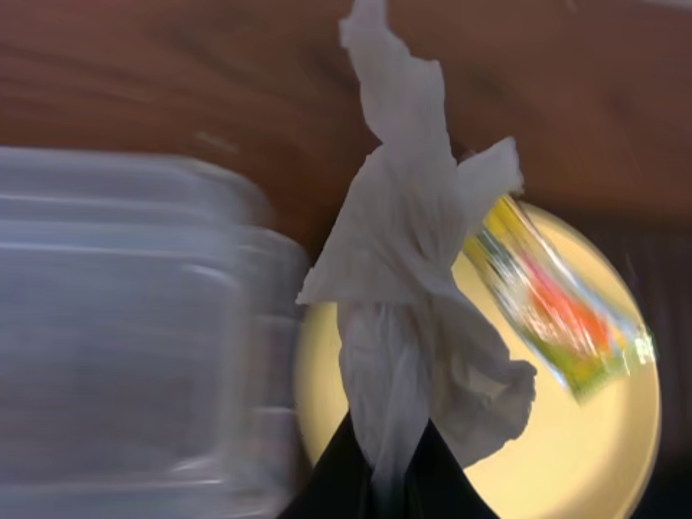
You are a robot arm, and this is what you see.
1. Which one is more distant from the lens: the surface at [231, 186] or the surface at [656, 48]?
surface at [656, 48]
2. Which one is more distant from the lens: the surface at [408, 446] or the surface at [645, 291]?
surface at [645, 291]
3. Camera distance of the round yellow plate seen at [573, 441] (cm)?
24.3
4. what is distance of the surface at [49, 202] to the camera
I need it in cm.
26.3
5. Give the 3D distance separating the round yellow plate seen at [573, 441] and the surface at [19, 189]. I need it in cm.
32.8
